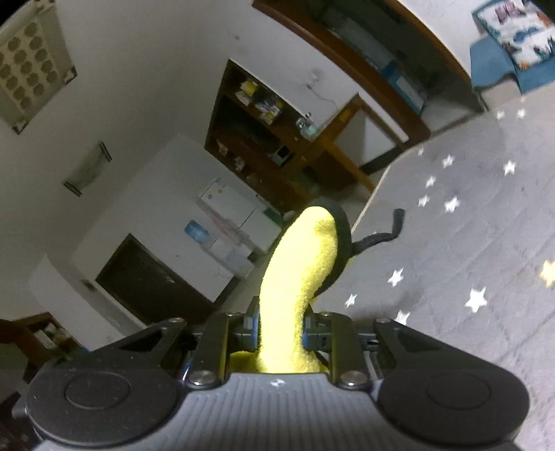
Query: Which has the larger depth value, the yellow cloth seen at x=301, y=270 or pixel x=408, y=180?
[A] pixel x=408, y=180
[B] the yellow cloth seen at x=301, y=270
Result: [A]
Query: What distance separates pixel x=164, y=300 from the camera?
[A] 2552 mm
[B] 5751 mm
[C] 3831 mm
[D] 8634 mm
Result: [C]
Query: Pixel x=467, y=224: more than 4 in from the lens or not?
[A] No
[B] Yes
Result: [B]
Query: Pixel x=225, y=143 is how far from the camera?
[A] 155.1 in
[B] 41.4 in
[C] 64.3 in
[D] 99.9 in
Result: [A]
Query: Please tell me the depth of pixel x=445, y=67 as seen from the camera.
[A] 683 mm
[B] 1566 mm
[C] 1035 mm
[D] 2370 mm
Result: [D]
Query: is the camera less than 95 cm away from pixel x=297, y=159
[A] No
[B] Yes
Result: [A]
